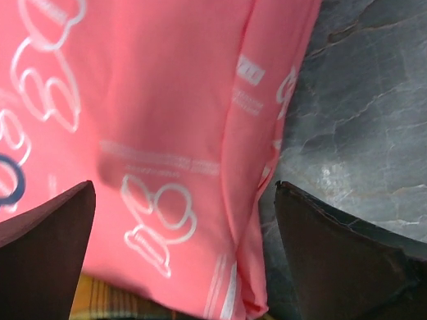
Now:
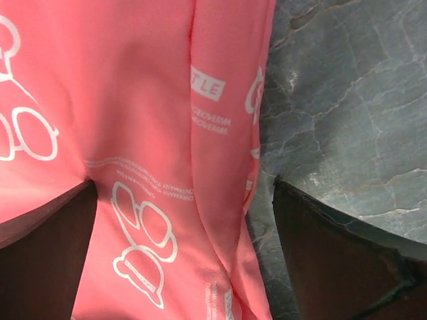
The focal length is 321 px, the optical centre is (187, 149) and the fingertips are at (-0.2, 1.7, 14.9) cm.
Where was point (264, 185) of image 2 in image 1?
[280, 177]
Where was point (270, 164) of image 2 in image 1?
[289, 158]
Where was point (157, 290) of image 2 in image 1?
[165, 262]
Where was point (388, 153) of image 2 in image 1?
[398, 165]
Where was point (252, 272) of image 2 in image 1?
[256, 250]
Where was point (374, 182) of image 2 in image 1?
[381, 191]
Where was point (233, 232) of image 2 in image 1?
[247, 210]
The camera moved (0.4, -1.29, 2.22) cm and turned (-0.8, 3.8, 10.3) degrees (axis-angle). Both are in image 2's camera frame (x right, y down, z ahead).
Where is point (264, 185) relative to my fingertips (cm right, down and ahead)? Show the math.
In image 1: (280, 177)
Lens distortion: small
With the camera's turn undone = (280, 177) rotated by (0.8, -3.8, -10.3) degrees = (260, 157)
Parallax in y = 157 - 185 = -28 px
Pixels from centre = 157 - 149 = 8 px
Depth = (focal length * move down - pixels from centre * move ahead) / parallax = (321 * (-1.29) - 8 * 2.22) / (-28) = (-414.09 - 17.76) / (-28) = -431.85 / (-28) = 15.4 cm
Right of the camera = (x - centre x) * depth / focal length = (264 - 187) * 15.4 / 321 = 3.7 cm
Down from the camera = (y - centre y) * depth / focal length = (185 - 149) * 15.4 / 321 = 1.7 cm
From the fingertips = (right, down, depth) - fingertips = (3.7, 1.7, 15.4) - (-0.2, 1.7, 14.9) = (3.9, 0.0, 0.5) cm
Between the fingers? maybe
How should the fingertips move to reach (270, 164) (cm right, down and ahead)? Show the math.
In image 1: (289, 158)
Lens distortion: small
With the camera's turn undone = (289, 158) rotated by (0.8, -3.8, -10.3) degrees = (266, 137)
Parallax in y = 137 - 164 = -27 px
Pixels from centre = 137 - 149 = -12 px
Depth = (focal length * move down - pixels from centre * move ahead) / parallax = (321 * (-1.29) - (-12) * 2.22) / (-27) = (-414.09 - (-26.64)) / (-27) = -387.45 / (-27) = 14.3 cm
Right of the camera = (x - centre x) * depth / focal length = (270 - 187) * 14.3 / 321 = 3.7 cm
Down from the camera = (y - centre y) * depth / focal length = (164 - 149) * 14.3 / 321 = 0.7 cm
From the fingertips = (right, down, depth) - fingertips = (3.7, 0.7, 14.3) - (-0.2, 1.7, 14.9) = (3.9, -1.0, -0.6) cm
Between the fingers? maybe
